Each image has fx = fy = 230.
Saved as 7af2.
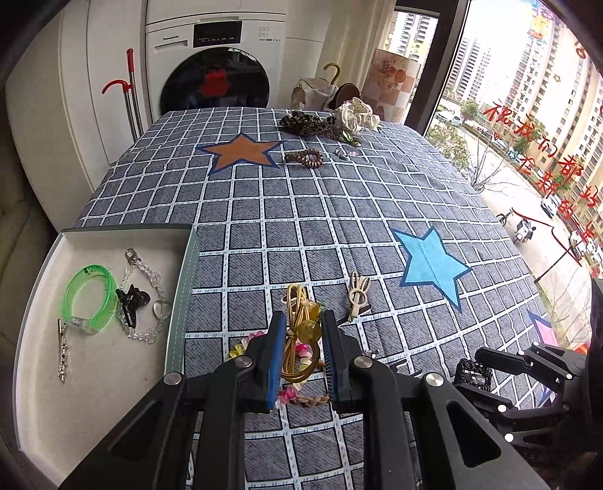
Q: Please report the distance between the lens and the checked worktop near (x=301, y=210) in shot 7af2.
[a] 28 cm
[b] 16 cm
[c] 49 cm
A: a
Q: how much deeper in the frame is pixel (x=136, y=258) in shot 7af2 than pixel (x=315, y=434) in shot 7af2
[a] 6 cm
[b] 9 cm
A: a
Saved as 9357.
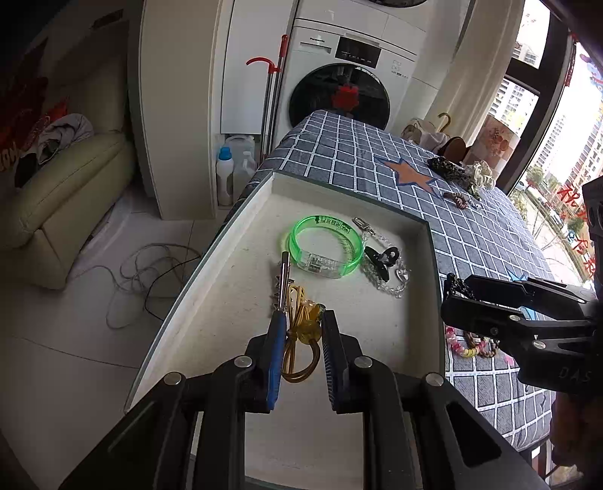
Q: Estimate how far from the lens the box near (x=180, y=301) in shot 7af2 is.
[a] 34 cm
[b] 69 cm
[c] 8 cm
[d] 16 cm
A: d
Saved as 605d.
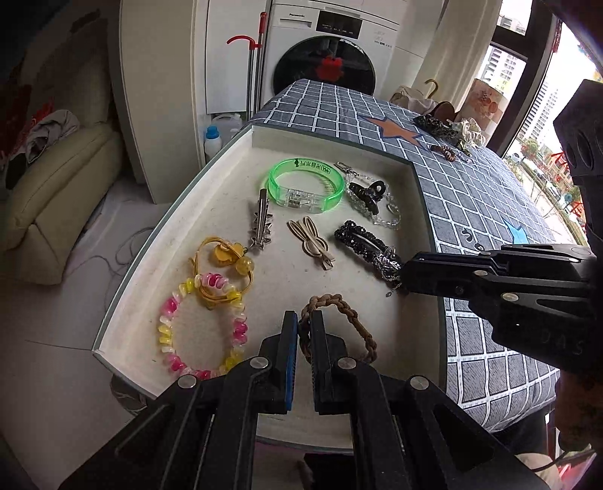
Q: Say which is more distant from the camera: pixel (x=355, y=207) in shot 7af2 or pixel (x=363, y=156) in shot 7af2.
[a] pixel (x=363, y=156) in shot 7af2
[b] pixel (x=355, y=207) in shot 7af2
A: a
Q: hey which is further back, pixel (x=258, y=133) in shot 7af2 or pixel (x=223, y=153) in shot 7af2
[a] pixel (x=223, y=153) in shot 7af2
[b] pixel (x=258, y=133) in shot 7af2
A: b
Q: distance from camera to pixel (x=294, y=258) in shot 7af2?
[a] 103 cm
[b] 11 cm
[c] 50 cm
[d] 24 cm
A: d
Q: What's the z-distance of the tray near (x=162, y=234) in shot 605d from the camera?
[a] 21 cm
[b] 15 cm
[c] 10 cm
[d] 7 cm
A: b
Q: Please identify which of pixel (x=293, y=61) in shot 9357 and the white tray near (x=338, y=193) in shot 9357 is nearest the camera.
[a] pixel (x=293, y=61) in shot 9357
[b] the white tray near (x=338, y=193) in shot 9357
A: b
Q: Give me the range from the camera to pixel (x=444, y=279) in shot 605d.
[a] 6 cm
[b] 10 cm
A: b
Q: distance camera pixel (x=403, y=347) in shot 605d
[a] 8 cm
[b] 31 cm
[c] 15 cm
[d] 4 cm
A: c
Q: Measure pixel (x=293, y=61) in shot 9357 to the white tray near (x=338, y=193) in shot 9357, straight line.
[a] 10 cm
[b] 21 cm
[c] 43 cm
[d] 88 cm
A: d
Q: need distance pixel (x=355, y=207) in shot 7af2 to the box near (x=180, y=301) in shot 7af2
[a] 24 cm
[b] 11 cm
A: a
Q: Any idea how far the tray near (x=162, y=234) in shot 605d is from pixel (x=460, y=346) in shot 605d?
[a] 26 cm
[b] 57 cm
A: a
